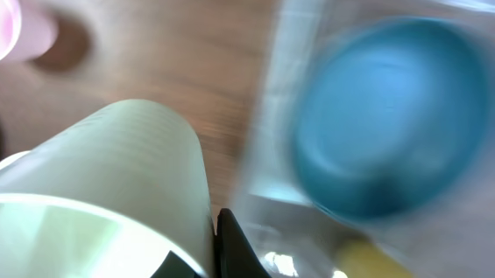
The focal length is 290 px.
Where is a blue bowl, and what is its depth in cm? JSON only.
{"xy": [392, 115], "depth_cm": 30.2}
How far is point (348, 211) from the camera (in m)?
0.29
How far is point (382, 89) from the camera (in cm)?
29.5
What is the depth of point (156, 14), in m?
0.29
